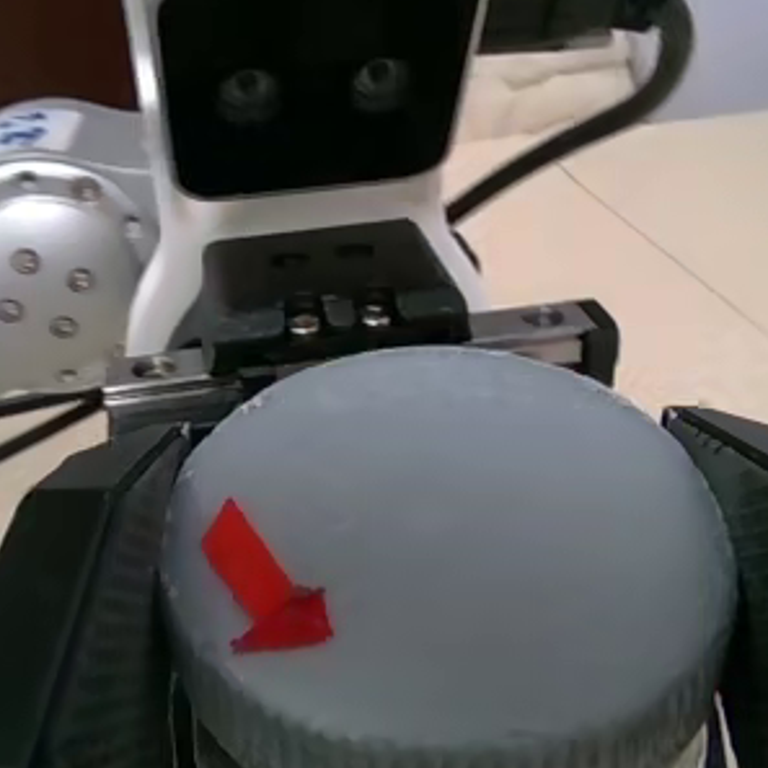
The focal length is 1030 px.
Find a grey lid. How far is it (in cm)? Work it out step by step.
Position in the image: (513, 546)
Edge pixels: (166, 592), (733, 592)
Size in the image = 733 − 166 = 567 px
Real size ≈ 4.5 cm
Distance = focal length × real size / size in the image = 1030 × 4.5 / 567 = 8.2 cm
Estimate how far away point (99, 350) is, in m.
0.230
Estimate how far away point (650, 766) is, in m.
0.075
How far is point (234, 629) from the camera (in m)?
0.079
